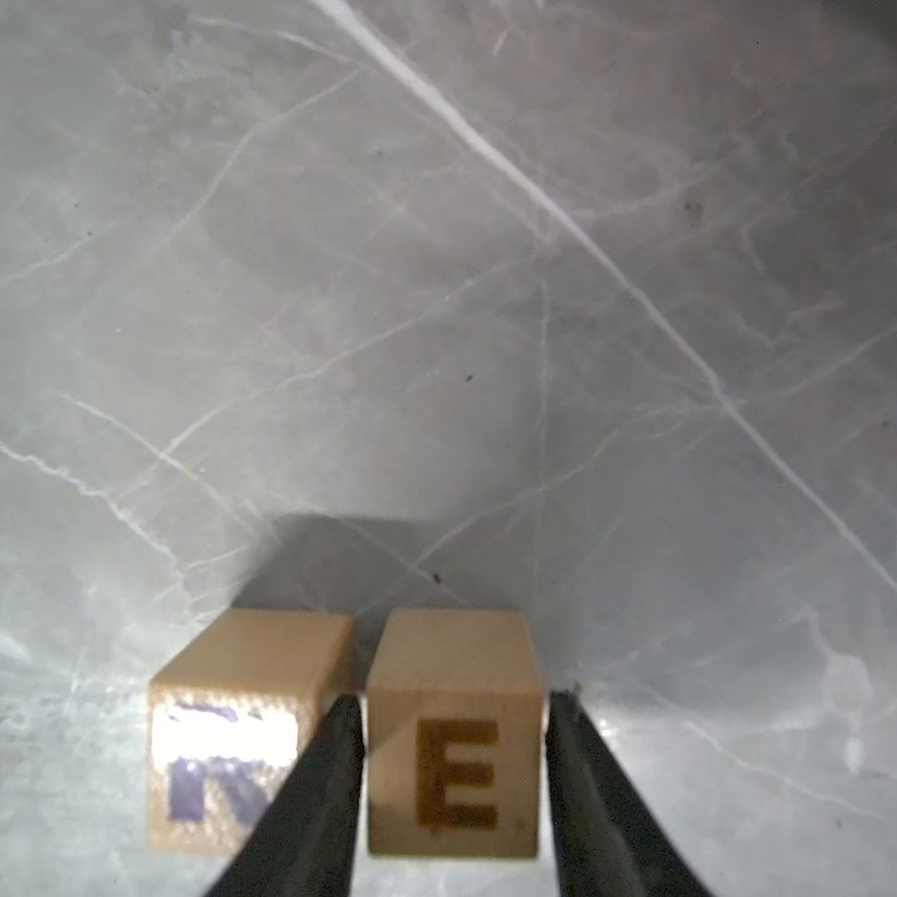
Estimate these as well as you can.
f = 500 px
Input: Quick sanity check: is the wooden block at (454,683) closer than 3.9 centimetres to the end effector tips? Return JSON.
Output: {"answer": true}
